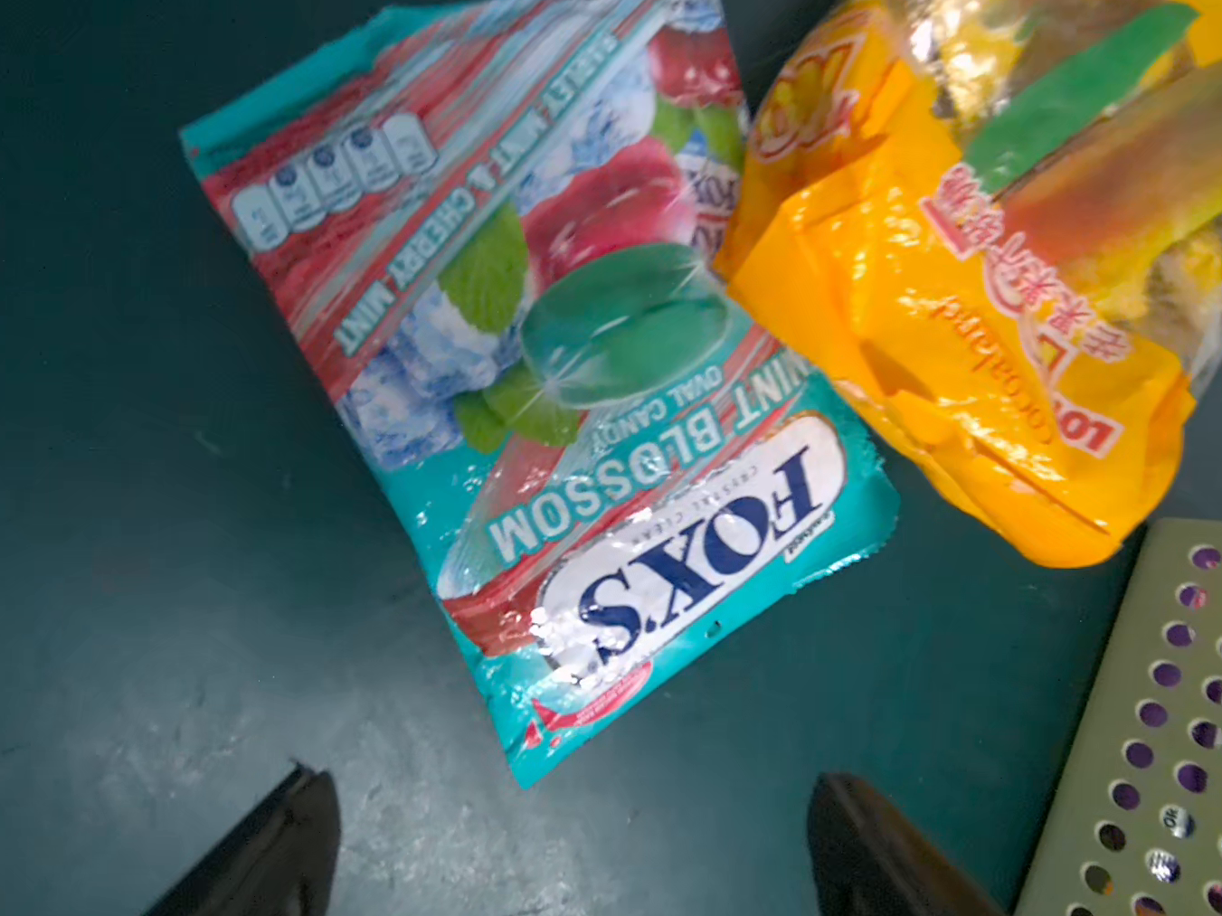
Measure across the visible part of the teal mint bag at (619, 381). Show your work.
Actual size ≈ 16.2 cm
Opposite edges: (422, 9), (746, 620)
Size in pixels = √((746 − 422)² + (620 − 9)²) = 692 px
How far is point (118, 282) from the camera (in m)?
0.125
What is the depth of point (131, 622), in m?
0.130
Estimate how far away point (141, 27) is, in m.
0.123
